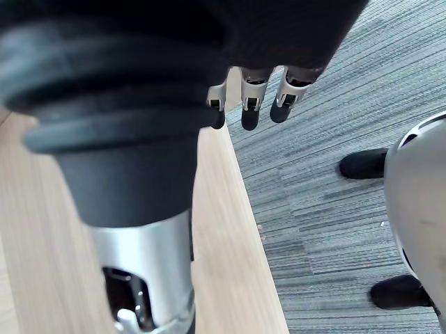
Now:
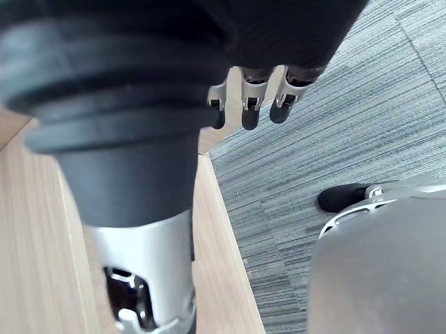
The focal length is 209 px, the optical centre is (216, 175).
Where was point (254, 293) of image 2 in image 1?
[267, 257]
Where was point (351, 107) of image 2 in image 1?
[383, 66]
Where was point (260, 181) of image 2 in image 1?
[279, 147]
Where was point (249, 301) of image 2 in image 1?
[262, 264]
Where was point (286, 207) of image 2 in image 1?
[305, 174]
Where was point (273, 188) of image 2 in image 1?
[292, 154]
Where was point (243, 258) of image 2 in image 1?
[258, 224]
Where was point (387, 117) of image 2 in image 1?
[421, 77]
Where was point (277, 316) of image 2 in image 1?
[289, 279]
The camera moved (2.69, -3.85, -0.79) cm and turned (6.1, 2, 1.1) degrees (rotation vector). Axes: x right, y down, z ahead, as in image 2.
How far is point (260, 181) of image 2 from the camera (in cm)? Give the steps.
Match in image 1: (279, 147)
Lens distortion: small
Corrected for the turn = (279, 147) rotated by (-6.1, -2, -1.1) degrees = (270, 168)
Shift in y = 168 - 181 = -13 px
Pixels from centre = 168 - 175 = -7 px
Depth = (focal length * move down - pixels from centre * move ahead) / shift = (209 * (-3.85) - (-7) * (-0.79)) / (-13) = (-804.65 - 5.53) / (-13) = -810.18 / (-13) = 62.3 cm
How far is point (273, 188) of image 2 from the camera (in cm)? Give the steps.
Match in image 1: (292, 154)
Lens distortion: small
Corrected for the turn = (292, 154) rotated by (-6.1, -2, -1.1) degrees = (283, 175)
Shift in y = 175 - 188 = -13 px
Pixels from centre = 175 - 175 = 0 px
Depth = (focal length * move down - pixels from centre * move ahead) / shift = (209 * (-3.85) - 0 * (-0.79)) / (-13) = (-804.65 - 0) / (-13) = -804.65 / (-13) = 61.9 cm
